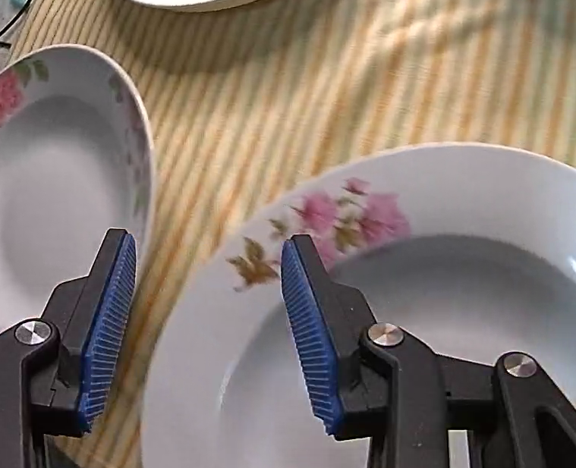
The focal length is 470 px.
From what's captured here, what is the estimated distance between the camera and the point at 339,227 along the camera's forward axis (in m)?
0.165

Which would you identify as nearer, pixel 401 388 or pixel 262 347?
pixel 401 388

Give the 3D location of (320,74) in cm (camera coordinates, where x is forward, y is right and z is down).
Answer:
(20.0, 1.6, -7.0)

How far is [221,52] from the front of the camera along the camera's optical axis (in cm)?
21.8

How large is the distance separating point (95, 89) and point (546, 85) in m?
0.209

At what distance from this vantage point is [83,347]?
0.250 feet

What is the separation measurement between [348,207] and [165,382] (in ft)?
0.300

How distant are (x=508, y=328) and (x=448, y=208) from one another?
50mm

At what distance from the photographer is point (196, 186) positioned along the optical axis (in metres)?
0.214

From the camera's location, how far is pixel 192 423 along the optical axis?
0.527 ft

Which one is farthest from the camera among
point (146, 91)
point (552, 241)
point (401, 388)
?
point (146, 91)

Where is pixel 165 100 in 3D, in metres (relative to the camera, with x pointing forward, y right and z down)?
(0.227, -0.063, -0.068)

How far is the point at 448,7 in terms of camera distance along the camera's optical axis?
0.186 meters

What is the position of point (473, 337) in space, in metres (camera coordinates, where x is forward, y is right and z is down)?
(0.159, 0.068, 0.040)

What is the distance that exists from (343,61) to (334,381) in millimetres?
155

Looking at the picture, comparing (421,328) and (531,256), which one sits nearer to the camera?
(531,256)

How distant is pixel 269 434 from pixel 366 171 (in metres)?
0.102

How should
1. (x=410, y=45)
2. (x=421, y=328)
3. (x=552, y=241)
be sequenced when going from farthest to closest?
(x=410, y=45) → (x=421, y=328) → (x=552, y=241)

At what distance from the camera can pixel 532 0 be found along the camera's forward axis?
0.173 meters

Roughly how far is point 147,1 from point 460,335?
21.1 centimetres

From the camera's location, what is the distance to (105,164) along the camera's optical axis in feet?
0.725

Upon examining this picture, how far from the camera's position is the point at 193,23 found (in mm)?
227

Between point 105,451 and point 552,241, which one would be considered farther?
point 105,451
